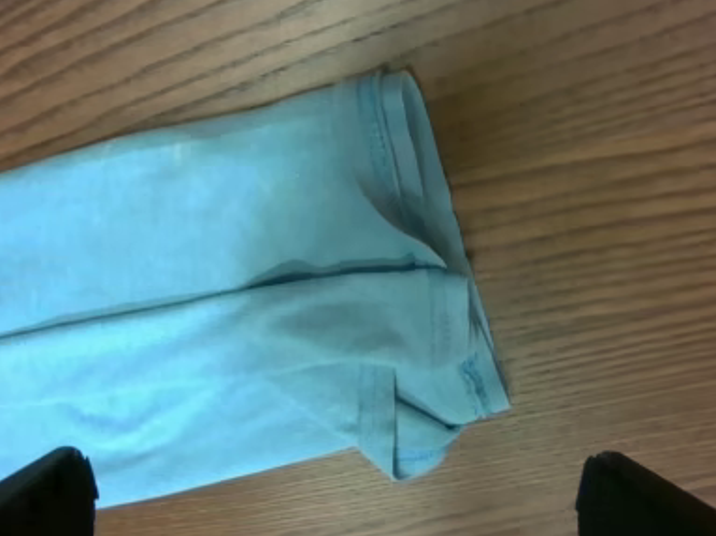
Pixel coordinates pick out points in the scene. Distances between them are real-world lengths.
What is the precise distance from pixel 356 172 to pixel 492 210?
5.6 cm

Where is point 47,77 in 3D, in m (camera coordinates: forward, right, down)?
(0.232, -0.122, -0.075)

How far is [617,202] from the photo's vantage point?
23.7 centimetres

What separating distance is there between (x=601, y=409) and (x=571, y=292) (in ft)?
0.198

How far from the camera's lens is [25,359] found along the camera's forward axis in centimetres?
27.9

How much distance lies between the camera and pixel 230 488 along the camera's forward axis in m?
0.305

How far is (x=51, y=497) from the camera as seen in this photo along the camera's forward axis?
0.263 feet

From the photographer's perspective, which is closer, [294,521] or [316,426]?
[316,426]

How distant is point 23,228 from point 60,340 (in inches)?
2.12

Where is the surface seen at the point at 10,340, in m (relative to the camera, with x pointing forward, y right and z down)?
(0.276, -0.162, 0.034)

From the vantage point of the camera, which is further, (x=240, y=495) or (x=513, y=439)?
(x=240, y=495)

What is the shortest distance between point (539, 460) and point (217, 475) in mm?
155

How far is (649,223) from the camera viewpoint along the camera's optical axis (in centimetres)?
23.9

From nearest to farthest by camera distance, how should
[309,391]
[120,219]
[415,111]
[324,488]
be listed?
[415,111], [120,219], [309,391], [324,488]

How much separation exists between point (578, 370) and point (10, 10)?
271mm

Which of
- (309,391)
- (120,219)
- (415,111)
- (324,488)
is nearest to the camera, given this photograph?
(415,111)

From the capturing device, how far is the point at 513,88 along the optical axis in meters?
0.223

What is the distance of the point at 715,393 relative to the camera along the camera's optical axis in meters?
0.265

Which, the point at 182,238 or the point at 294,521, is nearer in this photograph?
the point at 182,238

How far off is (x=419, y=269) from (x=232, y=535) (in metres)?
0.180

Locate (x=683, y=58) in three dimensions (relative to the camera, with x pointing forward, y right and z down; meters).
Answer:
(0.216, 0.114, -0.074)

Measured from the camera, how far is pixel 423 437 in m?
0.268

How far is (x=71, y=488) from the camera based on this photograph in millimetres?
87
